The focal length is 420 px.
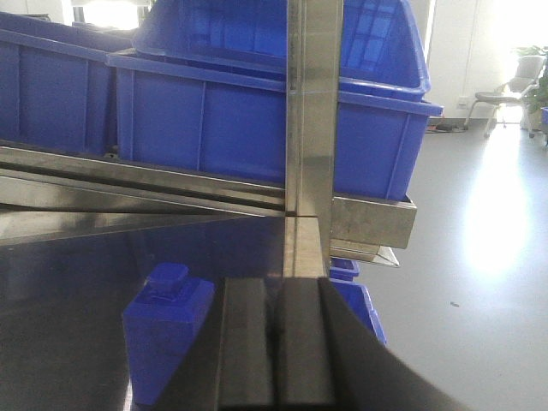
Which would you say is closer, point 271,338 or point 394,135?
point 271,338

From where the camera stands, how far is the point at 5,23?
820 millimetres

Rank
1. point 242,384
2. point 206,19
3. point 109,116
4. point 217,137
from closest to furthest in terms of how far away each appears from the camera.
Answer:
point 242,384, point 217,137, point 109,116, point 206,19

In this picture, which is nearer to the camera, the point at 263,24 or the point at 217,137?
the point at 217,137

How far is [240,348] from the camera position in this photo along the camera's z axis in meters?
0.086

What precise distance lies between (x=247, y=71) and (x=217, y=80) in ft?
0.137

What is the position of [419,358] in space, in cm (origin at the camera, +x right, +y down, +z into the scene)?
(49.8, 57.5, 147.2)

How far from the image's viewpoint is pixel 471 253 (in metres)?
2.203

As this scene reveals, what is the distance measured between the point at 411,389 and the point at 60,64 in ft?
2.316

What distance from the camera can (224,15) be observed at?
2.750ft

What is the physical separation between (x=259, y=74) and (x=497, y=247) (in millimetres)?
2100

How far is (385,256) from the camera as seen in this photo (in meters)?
0.668

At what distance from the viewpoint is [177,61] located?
1.935 feet

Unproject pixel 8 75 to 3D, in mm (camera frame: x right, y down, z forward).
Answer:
(-401, -175, 641)

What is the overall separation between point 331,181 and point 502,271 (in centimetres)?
181.8

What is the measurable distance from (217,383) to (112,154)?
682mm

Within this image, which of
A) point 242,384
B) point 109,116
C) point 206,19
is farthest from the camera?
point 206,19

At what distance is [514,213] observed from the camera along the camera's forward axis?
8.777 ft

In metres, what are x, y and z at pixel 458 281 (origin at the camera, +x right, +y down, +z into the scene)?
(0.838, 0.408, 1.948)

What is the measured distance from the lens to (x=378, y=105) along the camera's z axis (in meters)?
0.569

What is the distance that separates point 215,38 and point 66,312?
0.652m

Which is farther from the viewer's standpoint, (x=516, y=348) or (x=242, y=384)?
(x=516, y=348)

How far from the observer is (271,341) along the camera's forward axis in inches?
3.54
